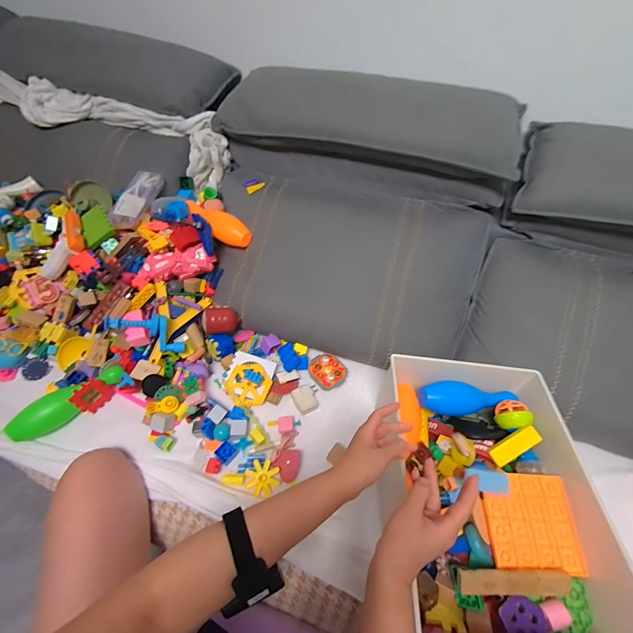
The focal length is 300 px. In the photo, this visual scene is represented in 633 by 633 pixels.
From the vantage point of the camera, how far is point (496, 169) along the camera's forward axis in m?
0.65

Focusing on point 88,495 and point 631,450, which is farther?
point 631,450

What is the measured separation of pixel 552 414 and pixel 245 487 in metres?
0.56

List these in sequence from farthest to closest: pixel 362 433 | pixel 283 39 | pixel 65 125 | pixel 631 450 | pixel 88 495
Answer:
pixel 283 39, pixel 65 125, pixel 631 450, pixel 88 495, pixel 362 433

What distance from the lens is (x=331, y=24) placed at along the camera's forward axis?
1.17 metres

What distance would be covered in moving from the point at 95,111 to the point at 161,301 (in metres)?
0.58

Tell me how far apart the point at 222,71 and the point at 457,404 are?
101.6 centimetres

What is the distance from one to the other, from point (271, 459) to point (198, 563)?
279mm

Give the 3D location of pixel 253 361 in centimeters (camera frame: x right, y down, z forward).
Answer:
(-14.5, 10.3, 69.0)

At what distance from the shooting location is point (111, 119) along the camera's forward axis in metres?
0.82

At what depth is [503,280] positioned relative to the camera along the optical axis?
28.69 inches

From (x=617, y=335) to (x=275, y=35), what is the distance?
181.7 cm

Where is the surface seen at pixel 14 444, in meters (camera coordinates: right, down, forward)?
(-0.581, 0.246, 0.580)

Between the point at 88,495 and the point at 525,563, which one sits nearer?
the point at 525,563

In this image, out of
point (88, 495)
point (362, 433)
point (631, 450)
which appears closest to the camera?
point (362, 433)

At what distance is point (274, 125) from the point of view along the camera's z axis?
69.1 cm

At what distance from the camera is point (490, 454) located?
533mm

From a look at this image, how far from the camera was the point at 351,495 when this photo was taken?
36.2cm

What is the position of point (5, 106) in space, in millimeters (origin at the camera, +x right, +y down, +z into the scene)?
(-867, -587, 841)

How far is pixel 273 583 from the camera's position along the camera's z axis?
0.35 m

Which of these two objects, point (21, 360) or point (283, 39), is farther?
point (283, 39)

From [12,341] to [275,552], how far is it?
0.73 meters

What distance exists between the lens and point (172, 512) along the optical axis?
0.53 meters
